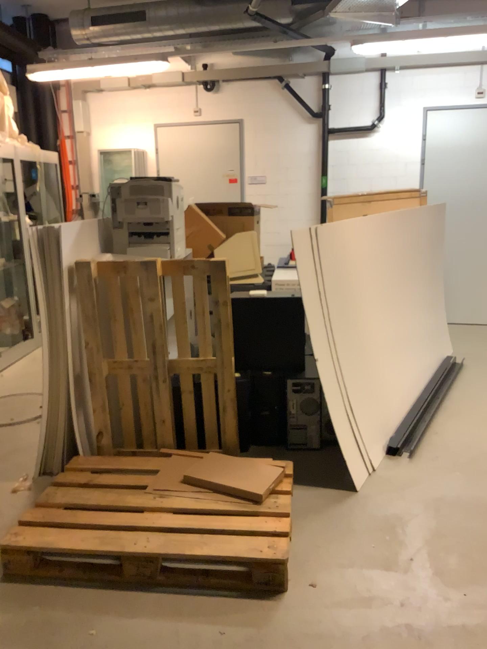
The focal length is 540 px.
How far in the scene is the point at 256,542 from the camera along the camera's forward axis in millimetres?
2246

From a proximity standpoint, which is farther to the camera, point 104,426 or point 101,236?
point 101,236

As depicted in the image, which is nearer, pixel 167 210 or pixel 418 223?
pixel 167 210

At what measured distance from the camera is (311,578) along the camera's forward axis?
87.0 inches

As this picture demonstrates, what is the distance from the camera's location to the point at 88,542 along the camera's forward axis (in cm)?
225

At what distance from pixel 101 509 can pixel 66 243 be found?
53.6 inches

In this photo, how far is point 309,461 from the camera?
3.15 metres

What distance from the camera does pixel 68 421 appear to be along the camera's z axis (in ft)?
10.0

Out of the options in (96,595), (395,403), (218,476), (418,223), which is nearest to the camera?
(96,595)

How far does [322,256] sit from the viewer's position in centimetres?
301

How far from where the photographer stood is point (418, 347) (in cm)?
435

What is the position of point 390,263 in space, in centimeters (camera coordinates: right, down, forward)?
(107, -39, 392)

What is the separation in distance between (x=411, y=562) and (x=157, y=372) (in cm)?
160

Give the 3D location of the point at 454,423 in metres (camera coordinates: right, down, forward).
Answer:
(1.41, 0.71, 3.62)

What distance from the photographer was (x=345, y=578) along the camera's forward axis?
220cm

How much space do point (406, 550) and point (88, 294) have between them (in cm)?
203

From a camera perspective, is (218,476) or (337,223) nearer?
(218,476)

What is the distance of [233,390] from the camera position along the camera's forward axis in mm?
3297

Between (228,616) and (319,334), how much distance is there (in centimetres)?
143

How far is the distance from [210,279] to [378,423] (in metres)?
1.41

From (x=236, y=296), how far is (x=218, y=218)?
1.63 metres

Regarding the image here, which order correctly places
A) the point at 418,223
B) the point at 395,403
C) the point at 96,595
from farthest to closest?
the point at 418,223
the point at 395,403
the point at 96,595

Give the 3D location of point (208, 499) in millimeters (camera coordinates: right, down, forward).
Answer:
(-158, 836, 2494)
